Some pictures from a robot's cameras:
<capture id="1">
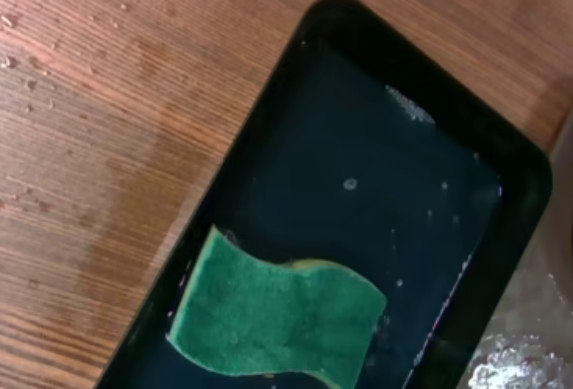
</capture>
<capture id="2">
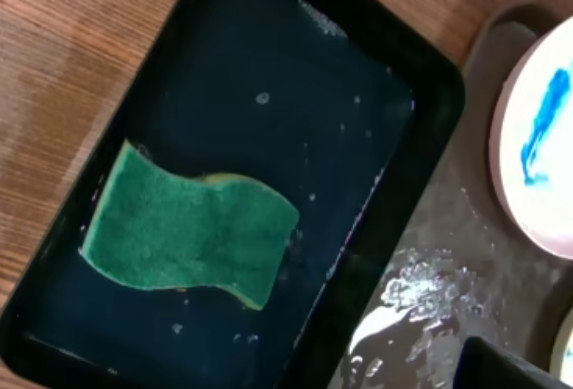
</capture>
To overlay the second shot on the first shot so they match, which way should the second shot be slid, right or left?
right
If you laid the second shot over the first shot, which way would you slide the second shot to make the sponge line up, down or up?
down
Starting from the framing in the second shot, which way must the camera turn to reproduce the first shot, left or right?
left
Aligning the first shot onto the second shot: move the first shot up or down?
up
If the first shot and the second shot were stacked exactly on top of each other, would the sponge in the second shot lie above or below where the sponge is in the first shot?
above
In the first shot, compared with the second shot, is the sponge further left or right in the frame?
right
